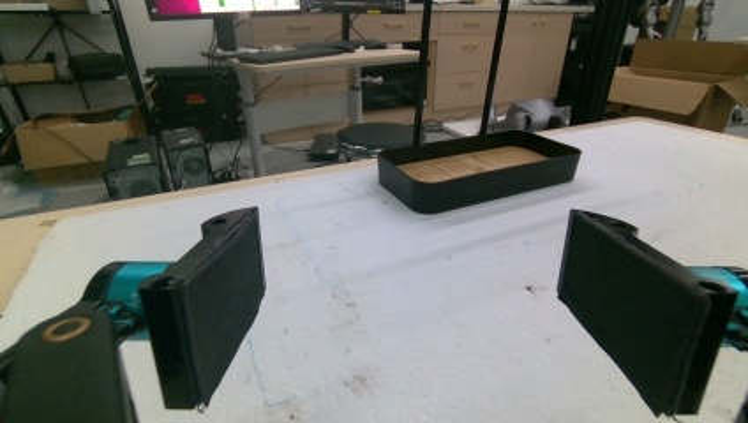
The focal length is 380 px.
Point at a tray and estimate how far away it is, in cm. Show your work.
Position in the image: (526, 168)
Edge pixels: (384, 185), (579, 155)
Apparent size = √((579 - 384)² + (185 - 155)²) = 197 px
True size ≈ 19.9 cm
Distance = focal length · true size / apparent size = 380 · 19.9 / 197 = 38.4 cm
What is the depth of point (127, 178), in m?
1.276
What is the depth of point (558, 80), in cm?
301.8
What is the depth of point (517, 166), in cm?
36.0
